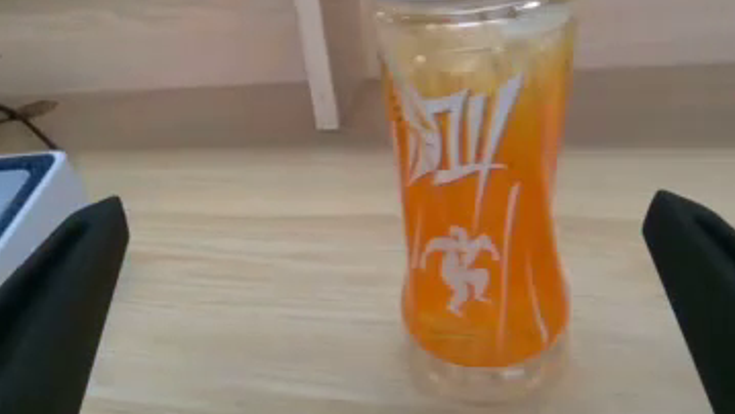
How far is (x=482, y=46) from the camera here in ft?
0.619

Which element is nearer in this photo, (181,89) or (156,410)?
(156,410)

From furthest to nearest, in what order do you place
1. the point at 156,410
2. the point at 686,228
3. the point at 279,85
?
the point at 279,85
the point at 156,410
the point at 686,228

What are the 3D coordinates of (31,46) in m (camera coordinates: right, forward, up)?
(-0.333, 0.661, 0.159)

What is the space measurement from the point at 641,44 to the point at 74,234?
19.39 inches

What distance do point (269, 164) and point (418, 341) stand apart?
23.6 centimetres

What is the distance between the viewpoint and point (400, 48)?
0.653 ft

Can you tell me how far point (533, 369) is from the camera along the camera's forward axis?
0.281 m

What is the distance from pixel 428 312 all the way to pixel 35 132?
0.468 m

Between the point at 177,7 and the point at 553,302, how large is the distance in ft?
1.533

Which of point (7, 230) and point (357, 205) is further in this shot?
point (357, 205)

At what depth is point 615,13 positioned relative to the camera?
504 mm

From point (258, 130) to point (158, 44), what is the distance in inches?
6.95

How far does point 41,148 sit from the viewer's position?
56.3 cm

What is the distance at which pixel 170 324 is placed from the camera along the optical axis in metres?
0.336

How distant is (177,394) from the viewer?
11.63 inches

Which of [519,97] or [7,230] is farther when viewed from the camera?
[7,230]

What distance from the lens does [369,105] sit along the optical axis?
52.3cm

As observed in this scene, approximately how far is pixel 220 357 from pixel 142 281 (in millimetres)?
89

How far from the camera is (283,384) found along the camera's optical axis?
29.2 cm

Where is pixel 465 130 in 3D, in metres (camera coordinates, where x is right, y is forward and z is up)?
(0.029, 0.202, 0.022)

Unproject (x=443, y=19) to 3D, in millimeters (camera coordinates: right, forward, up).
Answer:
(21, 190, 52)

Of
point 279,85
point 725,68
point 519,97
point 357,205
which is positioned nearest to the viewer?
point 519,97
